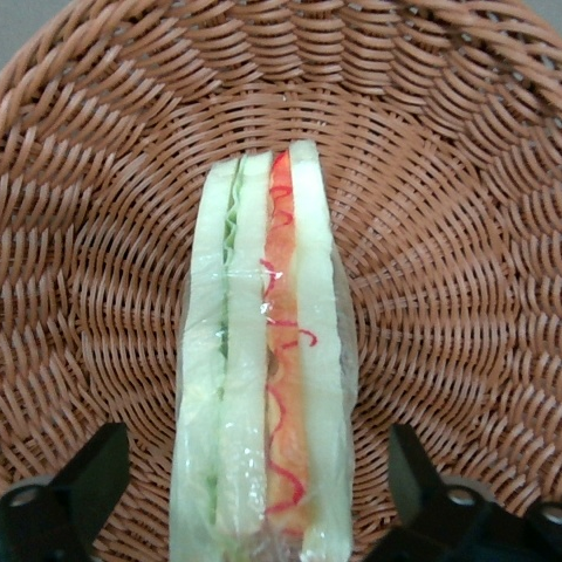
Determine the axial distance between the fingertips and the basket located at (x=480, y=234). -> 5.4 cm
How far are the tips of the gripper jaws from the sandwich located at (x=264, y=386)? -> 4.1 cm
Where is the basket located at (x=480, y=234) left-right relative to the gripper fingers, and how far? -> 9.7 cm right
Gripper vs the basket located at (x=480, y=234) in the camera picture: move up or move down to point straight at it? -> up
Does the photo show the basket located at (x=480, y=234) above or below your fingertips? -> above
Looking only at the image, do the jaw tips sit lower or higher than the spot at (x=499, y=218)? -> lower
